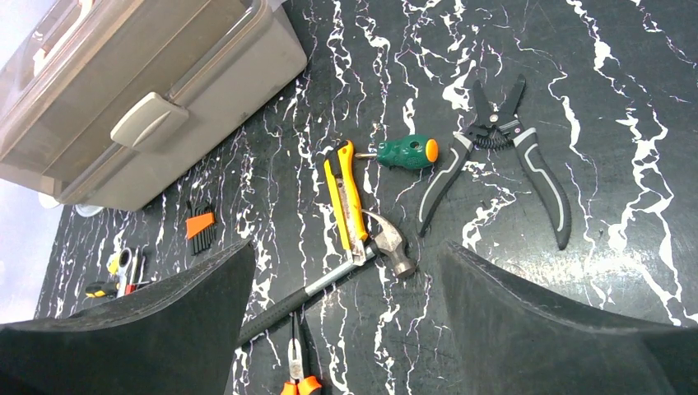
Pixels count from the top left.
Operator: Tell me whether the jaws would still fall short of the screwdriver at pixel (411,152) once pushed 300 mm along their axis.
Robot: No
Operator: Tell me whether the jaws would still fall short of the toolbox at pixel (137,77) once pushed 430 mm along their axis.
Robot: No
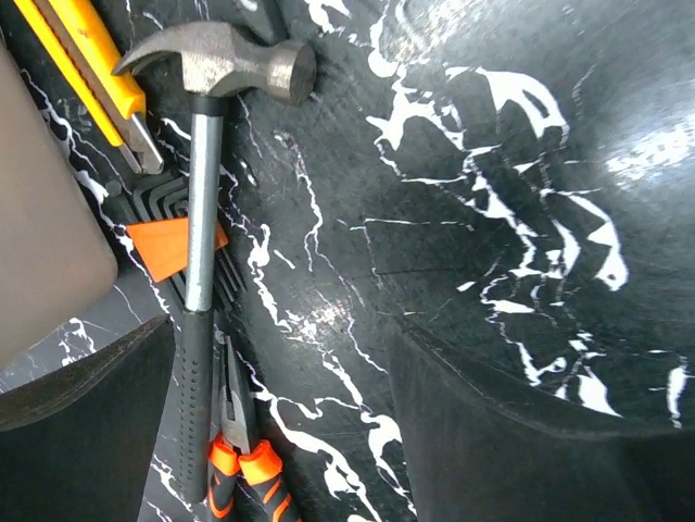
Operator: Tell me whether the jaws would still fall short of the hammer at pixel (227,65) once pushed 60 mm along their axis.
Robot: Yes
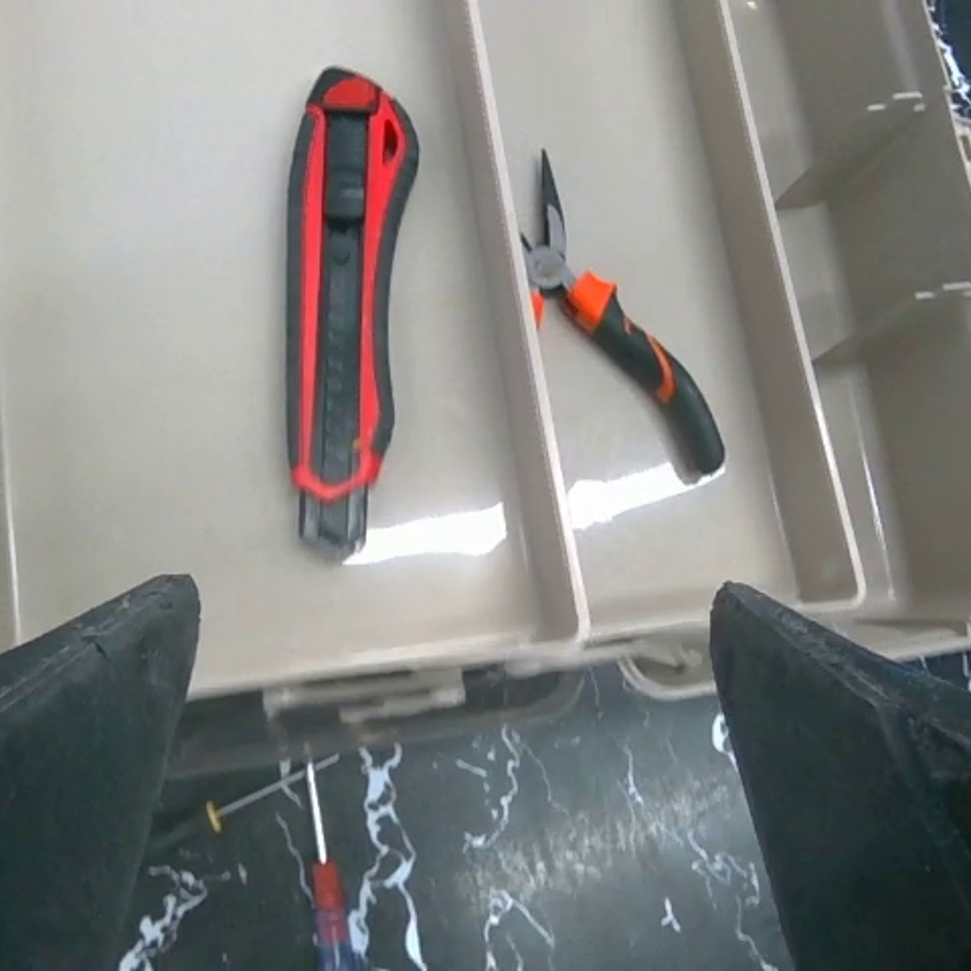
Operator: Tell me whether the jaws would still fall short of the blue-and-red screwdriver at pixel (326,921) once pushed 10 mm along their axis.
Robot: Yes
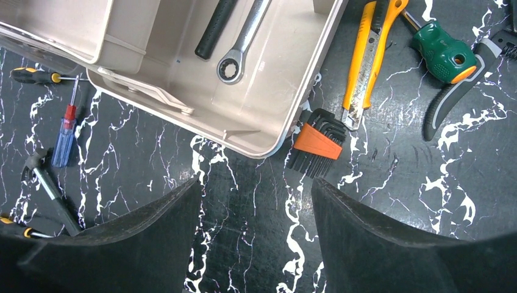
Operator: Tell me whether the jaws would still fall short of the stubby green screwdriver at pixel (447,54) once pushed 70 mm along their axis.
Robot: Yes
